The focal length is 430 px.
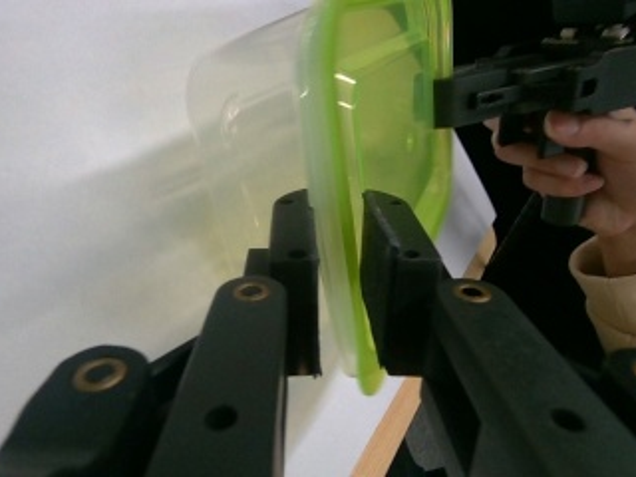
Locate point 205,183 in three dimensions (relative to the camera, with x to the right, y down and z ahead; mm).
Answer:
(-43, -21, 163)

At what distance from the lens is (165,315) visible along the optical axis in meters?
0.131

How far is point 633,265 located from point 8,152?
339 mm

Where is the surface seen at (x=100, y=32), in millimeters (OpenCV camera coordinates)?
(-77, -73, 150)

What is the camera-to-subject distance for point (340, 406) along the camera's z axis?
174 mm

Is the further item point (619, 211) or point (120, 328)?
point (619, 211)

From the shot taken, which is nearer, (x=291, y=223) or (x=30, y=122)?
(x=291, y=223)

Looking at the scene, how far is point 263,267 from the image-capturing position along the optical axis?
8.7cm

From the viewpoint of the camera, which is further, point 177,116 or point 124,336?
point 177,116

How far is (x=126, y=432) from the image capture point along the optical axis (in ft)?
0.158

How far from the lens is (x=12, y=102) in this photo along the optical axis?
119 mm

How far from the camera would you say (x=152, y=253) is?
0.135 metres

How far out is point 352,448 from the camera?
17.1 centimetres

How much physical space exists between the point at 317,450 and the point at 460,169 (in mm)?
300

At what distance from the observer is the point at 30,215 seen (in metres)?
0.112

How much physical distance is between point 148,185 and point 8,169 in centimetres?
4.0

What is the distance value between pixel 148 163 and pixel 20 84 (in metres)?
0.041
